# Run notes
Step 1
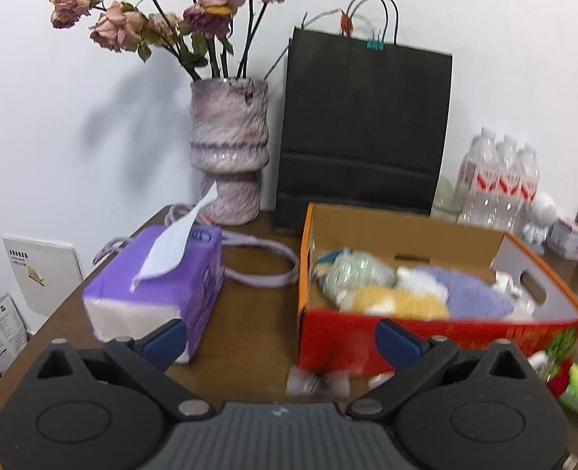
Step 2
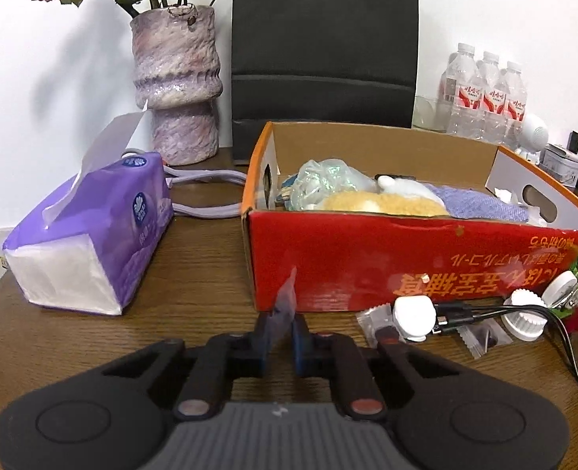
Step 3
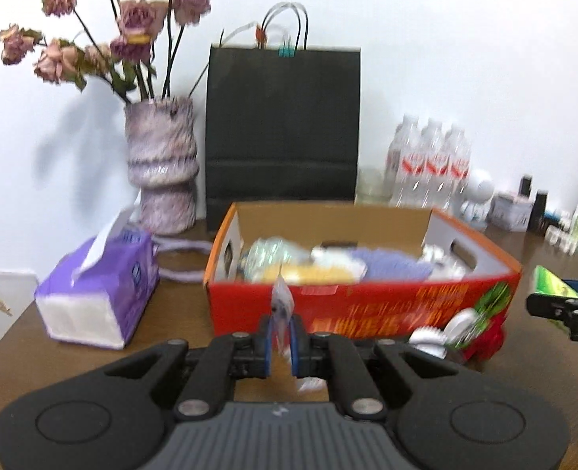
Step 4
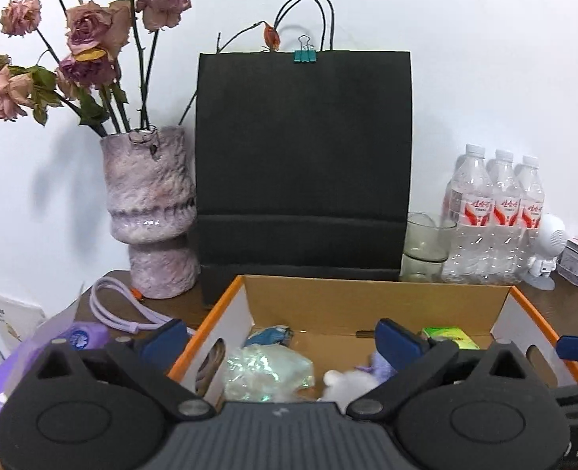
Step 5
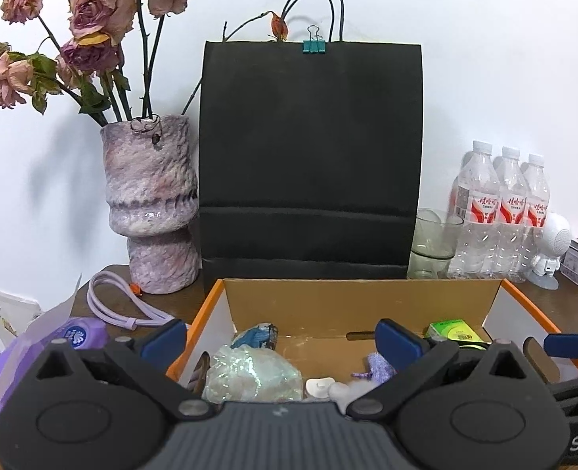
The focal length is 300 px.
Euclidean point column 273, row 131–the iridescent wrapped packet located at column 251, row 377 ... 251 millimetres
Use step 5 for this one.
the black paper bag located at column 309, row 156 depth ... 324 millimetres
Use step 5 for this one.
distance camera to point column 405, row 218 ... 327 millimetres
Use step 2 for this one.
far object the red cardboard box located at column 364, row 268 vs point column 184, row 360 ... the red cardboard box located at column 364, row 268
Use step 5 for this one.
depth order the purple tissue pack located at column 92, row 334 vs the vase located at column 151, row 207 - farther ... the vase
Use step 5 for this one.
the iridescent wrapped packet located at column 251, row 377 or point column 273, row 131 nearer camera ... the iridescent wrapped packet located at column 251, row 377
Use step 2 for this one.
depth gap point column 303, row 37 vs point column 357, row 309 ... 156 millimetres
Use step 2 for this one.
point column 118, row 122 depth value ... 166 millimetres
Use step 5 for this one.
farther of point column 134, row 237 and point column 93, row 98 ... point column 134, row 237
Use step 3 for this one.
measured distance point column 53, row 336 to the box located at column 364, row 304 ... 320 millimetres
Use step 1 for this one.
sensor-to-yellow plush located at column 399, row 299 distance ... 241 millimetres
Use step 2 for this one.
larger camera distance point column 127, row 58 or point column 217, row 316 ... point column 127, row 58
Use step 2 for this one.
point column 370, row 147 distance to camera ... 353 millimetres
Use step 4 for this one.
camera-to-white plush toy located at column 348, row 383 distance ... 204 millimetres
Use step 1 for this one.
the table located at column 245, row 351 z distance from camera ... 255 millimetres
